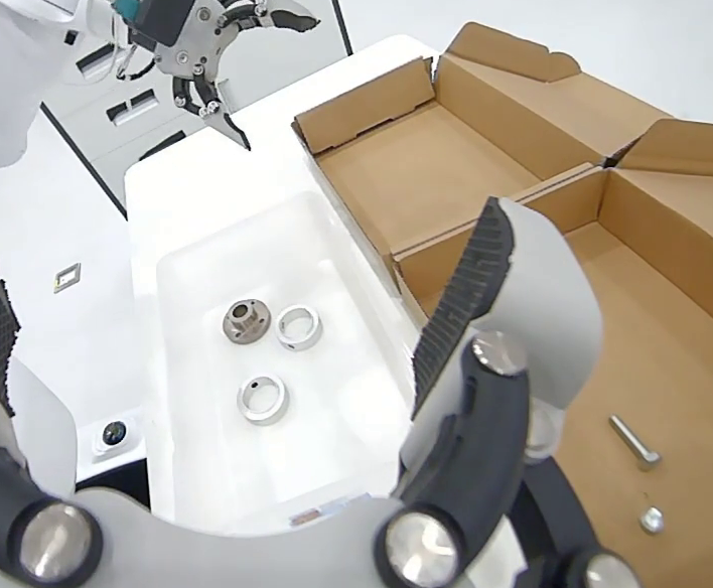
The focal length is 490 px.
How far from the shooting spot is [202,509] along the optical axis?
438 millimetres

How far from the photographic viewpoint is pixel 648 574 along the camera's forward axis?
356 millimetres

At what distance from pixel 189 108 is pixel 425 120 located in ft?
1.305

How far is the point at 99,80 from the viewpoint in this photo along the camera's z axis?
3.082 feet

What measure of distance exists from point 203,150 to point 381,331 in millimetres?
512

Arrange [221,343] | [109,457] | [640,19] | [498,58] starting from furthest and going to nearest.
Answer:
[640,19] → [109,457] → [498,58] → [221,343]

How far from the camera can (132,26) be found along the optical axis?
0.898 feet

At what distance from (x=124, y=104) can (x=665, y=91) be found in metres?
1.620

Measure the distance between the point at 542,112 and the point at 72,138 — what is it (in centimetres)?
98.8

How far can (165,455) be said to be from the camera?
1.553ft

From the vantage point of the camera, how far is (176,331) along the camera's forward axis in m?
0.568

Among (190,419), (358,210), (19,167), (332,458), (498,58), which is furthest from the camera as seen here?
(19,167)

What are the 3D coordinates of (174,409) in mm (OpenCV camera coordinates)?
(-193, 124, 504)

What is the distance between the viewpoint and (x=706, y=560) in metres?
0.355

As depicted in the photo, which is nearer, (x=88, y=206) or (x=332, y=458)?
(x=332, y=458)

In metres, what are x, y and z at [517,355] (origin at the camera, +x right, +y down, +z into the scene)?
(0.024, 0.010, 0.085)

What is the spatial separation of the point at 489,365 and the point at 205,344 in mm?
508

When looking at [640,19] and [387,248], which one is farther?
[640,19]

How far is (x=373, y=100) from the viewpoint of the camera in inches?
27.24

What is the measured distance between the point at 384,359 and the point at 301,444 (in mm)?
108

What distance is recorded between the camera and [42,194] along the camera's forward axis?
2.233 metres

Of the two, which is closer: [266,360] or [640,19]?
[266,360]

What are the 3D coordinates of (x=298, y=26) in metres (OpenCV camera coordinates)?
(-0.048, -0.223, 0.381)
